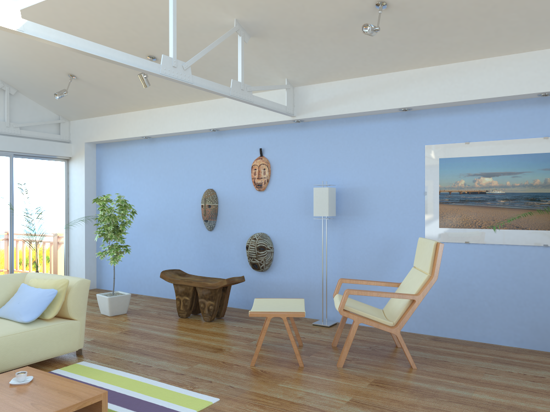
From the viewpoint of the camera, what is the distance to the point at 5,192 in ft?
21.7

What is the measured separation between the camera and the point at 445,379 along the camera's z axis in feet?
11.5

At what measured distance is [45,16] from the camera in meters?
4.96

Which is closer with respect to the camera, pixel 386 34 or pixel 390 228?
pixel 386 34

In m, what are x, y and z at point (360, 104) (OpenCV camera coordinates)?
(0.86, -1.02, 4.88)

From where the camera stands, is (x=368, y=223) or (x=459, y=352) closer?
(x=459, y=352)

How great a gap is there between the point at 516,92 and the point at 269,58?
230cm

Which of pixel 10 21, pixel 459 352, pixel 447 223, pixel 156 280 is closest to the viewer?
pixel 10 21

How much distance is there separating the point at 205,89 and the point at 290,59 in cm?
118

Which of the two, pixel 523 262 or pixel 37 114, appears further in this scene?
pixel 37 114

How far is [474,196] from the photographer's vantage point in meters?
4.49

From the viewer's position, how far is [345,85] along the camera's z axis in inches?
196

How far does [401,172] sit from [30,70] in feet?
15.5

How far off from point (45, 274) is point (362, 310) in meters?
2.80

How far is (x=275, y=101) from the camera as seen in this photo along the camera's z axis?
5.43 m

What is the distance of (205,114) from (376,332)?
3230 millimetres

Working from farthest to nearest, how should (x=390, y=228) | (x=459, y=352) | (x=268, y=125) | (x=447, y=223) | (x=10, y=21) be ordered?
(x=268, y=125), (x=390, y=228), (x=447, y=223), (x=459, y=352), (x=10, y=21)

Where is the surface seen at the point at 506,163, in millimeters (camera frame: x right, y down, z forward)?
(2069, -380, 4341)

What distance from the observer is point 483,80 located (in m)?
4.26

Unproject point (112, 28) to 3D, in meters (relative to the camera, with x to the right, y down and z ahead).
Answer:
(-1.65, -1.80, 4.94)

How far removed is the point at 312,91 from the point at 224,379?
10.1 feet

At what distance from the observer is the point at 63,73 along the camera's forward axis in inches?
238

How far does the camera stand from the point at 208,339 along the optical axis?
4.59 m
